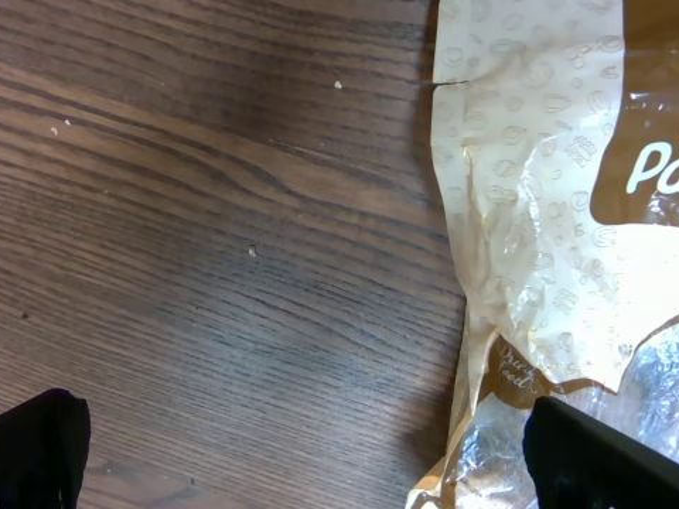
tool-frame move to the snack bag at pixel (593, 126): right by 7.2 cm, up by 5.2 cm, forward by 4.4 cm
